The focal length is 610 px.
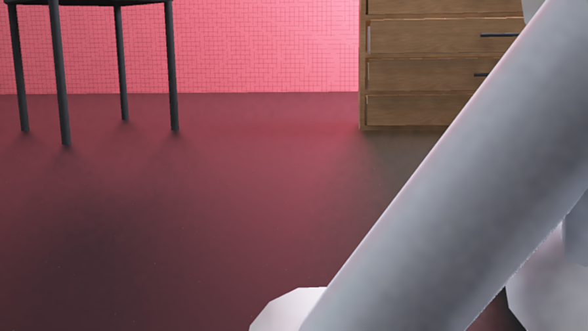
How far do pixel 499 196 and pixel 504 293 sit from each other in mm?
495

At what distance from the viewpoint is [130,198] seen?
124.3 centimetres

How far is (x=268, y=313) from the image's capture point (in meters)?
0.443

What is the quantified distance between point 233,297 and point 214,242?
0.214 m

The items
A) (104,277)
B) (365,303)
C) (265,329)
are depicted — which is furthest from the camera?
(104,277)

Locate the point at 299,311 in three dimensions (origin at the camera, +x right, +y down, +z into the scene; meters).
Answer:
(0.004, 0.101, 0.421)

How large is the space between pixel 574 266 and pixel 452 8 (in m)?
1.729

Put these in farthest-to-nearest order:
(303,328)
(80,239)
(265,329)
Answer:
(80,239)
(265,329)
(303,328)

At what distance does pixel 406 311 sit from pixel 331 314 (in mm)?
49

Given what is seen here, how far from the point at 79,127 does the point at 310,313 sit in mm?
2001

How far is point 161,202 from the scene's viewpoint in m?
1.205

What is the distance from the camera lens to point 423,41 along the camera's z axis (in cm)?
185.2

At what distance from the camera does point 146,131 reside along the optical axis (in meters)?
2.093

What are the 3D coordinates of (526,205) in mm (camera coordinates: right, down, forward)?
(122, 21, 320)

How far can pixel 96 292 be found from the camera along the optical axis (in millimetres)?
788

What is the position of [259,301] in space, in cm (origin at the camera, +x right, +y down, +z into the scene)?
(-4.2, 16.8, 75.4)

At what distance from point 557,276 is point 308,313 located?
0.507 feet

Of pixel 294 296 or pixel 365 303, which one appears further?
pixel 294 296

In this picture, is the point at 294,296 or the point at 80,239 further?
the point at 80,239

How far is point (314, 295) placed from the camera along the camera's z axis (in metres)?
0.446

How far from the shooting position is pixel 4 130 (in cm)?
216.9

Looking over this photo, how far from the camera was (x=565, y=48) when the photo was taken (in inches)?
12.01

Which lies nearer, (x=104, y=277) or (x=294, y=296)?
(x=294, y=296)
